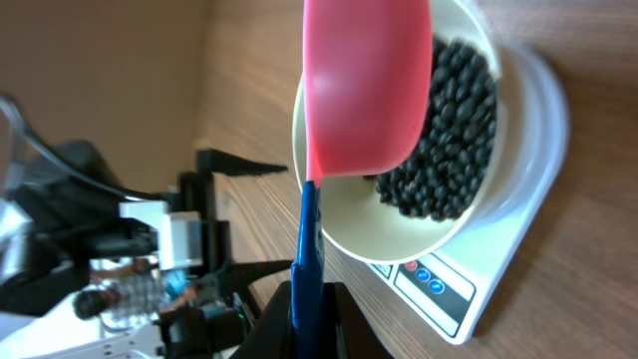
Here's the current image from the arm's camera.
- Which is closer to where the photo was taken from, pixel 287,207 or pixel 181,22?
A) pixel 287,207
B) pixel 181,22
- A
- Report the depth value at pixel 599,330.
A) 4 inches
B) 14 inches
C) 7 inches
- C
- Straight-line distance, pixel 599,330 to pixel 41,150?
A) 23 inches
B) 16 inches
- B
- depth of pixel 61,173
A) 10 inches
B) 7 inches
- A
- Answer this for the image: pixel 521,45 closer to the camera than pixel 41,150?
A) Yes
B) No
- A
